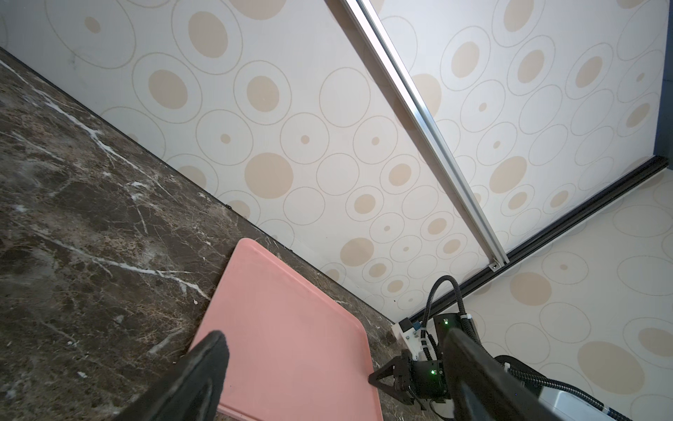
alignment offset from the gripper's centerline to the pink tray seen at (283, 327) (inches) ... left 3.3; down 10.4
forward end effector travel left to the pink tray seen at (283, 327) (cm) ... 21.9
